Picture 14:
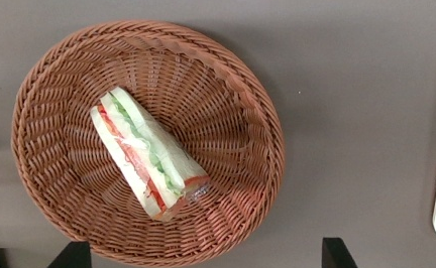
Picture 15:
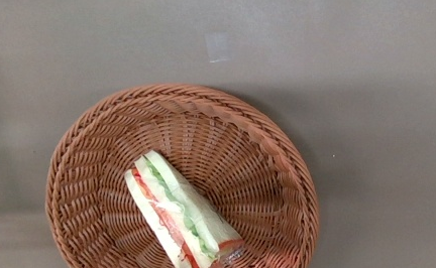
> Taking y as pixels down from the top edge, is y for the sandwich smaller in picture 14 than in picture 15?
Yes
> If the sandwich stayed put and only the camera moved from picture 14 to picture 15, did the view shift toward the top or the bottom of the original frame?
The top
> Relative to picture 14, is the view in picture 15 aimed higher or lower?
Higher
